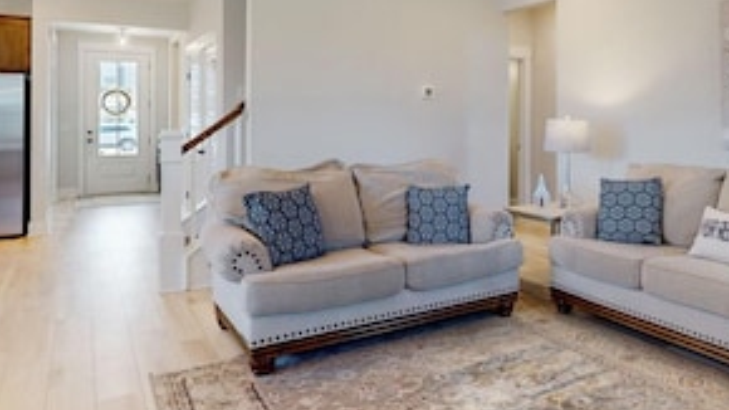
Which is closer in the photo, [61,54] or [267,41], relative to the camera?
[267,41]

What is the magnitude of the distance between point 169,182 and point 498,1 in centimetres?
323

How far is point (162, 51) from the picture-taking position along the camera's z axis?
9.98 m

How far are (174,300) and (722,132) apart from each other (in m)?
3.84

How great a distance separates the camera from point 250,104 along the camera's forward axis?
4.83 meters

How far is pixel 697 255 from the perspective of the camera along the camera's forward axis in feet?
9.94

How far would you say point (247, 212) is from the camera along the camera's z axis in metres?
3.64

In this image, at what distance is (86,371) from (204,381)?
0.64m

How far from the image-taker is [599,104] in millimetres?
4555

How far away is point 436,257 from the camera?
355 cm

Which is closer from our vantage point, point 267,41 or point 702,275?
point 702,275

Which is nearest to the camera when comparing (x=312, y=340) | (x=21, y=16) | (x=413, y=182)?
(x=312, y=340)

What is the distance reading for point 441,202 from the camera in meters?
3.89

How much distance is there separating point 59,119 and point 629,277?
8667 millimetres

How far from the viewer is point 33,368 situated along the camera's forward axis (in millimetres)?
3646

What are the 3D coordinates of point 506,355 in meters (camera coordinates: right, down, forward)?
(0.77, 0.78, 3.25)

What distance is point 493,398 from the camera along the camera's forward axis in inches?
110

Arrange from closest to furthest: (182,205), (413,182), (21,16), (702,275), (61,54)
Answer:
(702,275), (413,182), (182,205), (21,16), (61,54)

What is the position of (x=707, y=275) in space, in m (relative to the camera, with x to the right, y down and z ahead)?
(1.67, 0.36, 2.74)

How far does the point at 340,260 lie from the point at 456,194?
864mm

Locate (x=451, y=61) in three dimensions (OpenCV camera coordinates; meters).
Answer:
(0.81, -1.32, 5.48)

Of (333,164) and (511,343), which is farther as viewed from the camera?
(333,164)

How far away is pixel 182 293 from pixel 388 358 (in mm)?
2041
